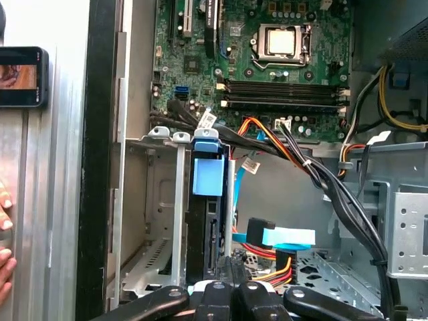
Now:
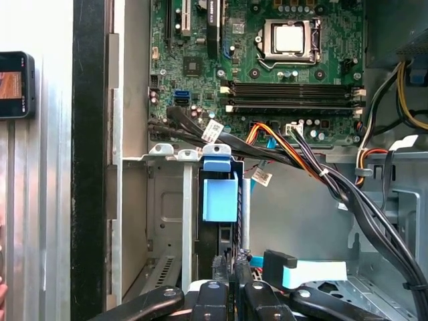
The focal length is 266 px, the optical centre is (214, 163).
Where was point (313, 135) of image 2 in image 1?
[301, 130]
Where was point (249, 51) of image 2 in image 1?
[245, 52]
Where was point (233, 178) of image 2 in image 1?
[220, 158]
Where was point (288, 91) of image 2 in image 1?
[279, 89]
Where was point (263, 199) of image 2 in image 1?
[252, 187]
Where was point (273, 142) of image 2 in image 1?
[262, 135]
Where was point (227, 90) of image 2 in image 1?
[223, 87]
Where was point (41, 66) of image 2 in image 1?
[55, 60]
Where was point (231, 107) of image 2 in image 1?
[226, 102]
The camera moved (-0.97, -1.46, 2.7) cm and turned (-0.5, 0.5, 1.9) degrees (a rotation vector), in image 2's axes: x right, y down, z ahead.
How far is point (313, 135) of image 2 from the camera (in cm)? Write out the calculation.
In image 1: (301, 130)
Lens distortion: small
Without the rotation = (301, 130) rotated by (0.5, -0.5, -1.9) degrees = (297, 125)
Parallax in x = 297 - 313 = -16 px
Pixels from centre = 297 - 214 = 83 px
Depth = (focal length * move right - pixels from centre * move ahead) / parallax = (266 * (-0.97) - 83 * 2.7) / (-16) = (-258.02 - 224.1) / (-16) = -482.12 / (-16) = 30.1 cm
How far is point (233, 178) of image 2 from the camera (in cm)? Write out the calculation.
In image 1: (220, 158)
Lens distortion: small
Without the rotation = (220, 158) rotated by (0.5, -0.5, -1.9) degrees = (217, 156)
Parallax in y = 156 - 178 = -22 px
Pixels from centre = 156 - 163 = -7 px
Depth = (focal length * move down - pixels from centre * move ahead) / parallax = (266 * (-1.46) - (-7) * 2.7) / (-22) = (-388.36 - (-18.9)) / (-22) = -369.46 / (-22) = 16.8 cm
